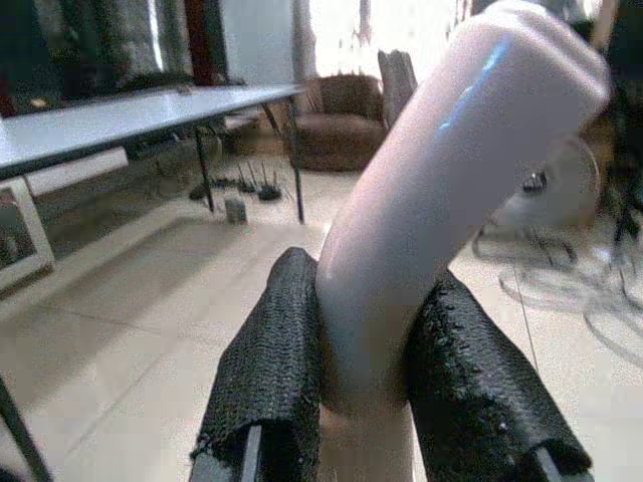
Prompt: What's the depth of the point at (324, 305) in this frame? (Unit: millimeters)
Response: 74 mm

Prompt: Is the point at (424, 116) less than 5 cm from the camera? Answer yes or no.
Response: no

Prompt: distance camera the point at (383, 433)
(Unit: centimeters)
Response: 8 cm

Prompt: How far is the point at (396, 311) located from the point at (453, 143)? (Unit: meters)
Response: 0.03 m

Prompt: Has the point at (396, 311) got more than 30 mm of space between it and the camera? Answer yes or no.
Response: yes

